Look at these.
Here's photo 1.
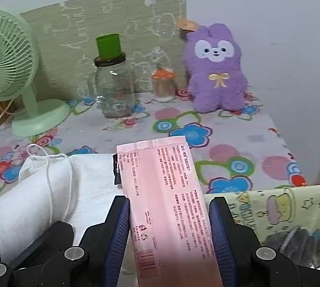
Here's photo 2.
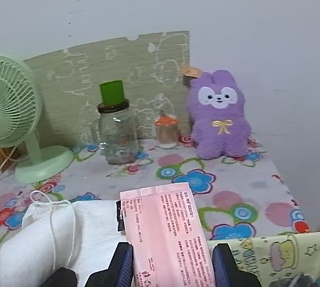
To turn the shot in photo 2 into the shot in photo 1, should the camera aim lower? Yes
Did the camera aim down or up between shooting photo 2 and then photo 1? Down
